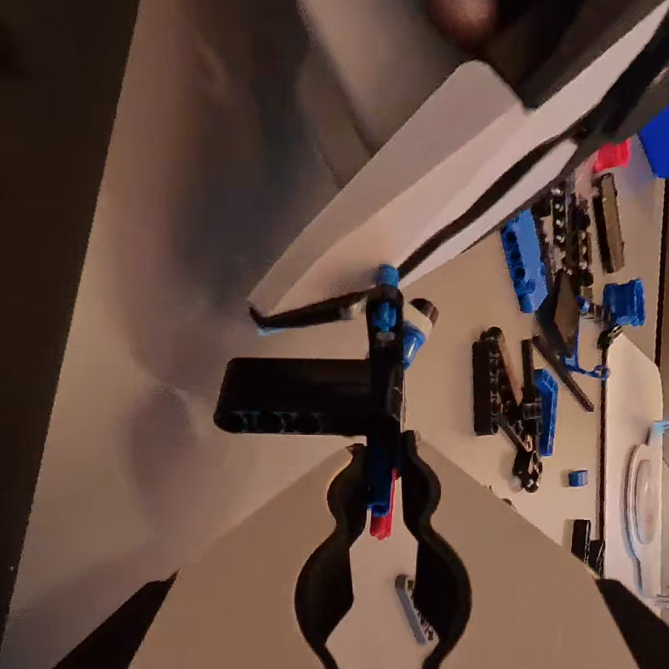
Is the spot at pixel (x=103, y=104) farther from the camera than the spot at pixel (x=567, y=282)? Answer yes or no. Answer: No
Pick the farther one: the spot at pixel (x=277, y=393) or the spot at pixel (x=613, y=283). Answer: The farther one is the spot at pixel (x=613, y=283).
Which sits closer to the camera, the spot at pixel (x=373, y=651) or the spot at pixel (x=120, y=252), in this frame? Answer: The spot at pixel (x=120, y=252) is closer.
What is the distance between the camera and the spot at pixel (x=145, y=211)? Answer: The spot at pixel (x=145, y=211) sits about 16.4 centimetres away.
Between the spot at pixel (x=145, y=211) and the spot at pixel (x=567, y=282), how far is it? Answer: Close to 25.5 centimetres.
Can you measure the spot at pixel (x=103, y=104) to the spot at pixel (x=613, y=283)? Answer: Estimated: 38.5 centimetres.
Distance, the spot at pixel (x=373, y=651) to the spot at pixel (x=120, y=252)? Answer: Around 13.8 centimetres, point to point.
